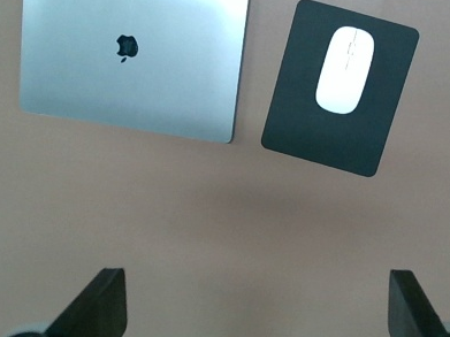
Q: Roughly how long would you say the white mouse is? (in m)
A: around 0.114 m
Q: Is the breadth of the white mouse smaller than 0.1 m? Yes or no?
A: yes
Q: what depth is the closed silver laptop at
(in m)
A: around 0.587 m
